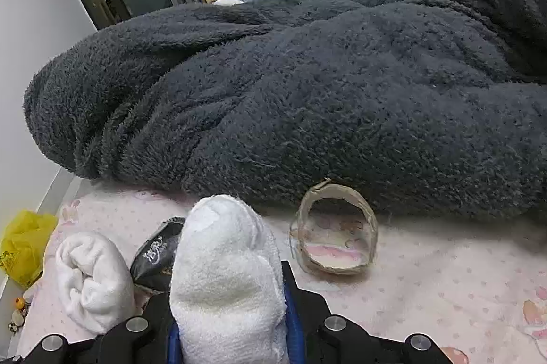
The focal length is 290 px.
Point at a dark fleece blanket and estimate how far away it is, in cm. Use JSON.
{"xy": [458, 92], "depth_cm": 12.5}
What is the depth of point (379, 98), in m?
0.14
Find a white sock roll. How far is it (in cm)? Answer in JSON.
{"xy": [227, 283], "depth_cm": 8.1}
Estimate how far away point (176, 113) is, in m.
0.22
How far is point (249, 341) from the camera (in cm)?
7.8
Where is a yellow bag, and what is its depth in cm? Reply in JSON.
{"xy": [28, 234], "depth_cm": 90.9}
